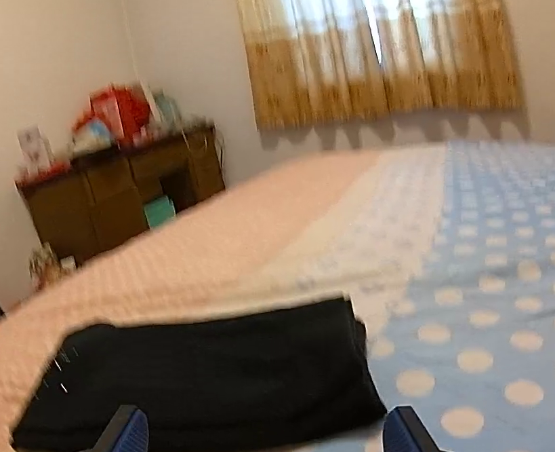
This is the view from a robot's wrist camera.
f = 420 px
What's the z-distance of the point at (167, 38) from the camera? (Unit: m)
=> Roughly 2.61 m.
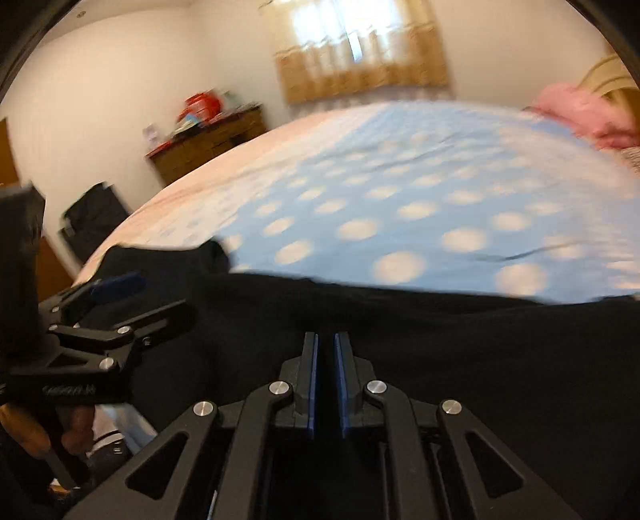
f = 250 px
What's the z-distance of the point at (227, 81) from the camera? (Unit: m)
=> Roughly 1.97 m.
